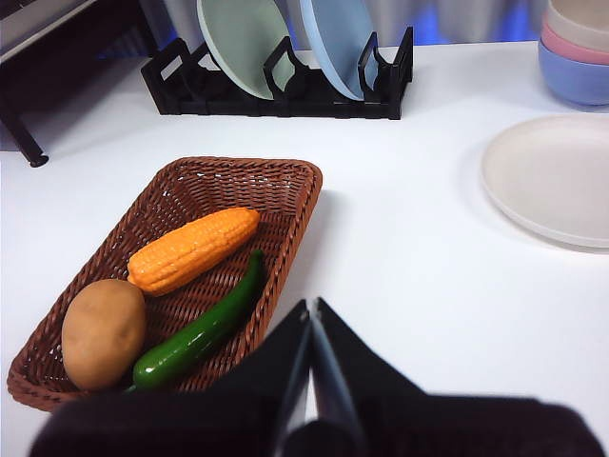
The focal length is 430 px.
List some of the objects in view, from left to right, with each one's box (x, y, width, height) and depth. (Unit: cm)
- brown wicker basket: [8, 157, 314, 253]; 46.8 cm
- brown potato: [62, 279, 84, 111]; 33.1 cm
- orange corn cob: [128, 208, 132, 88]; 39.3 cm
- green cucumber: [128, 249, 137, 142]; 34.1 cm
- black dish rack: [141, 27, 272, 93]; 70.0 cm
- light green plate: [197, 0, 97, 100]; 62.4 cm
- light blue plate: [300, 0, 78, 101]; 57.9 cm
- white plate: [481, 114, 128, 134]; 46.6 cm
- blue bowl: [539, 41, 70, 65]; 50.3 cm
- pink bowl: [541, 17, 68, 48]; 50.0 cm

